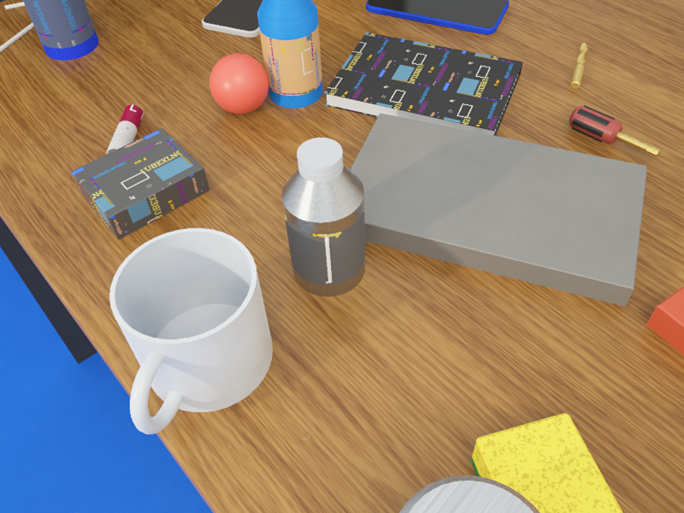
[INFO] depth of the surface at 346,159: 0.603m
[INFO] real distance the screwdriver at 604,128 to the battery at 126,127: 0.441m
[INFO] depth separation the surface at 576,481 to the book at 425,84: 0.276m
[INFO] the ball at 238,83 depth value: 0.609m
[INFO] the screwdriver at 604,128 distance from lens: 0.589m
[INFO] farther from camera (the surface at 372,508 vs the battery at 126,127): the battery at 126,127
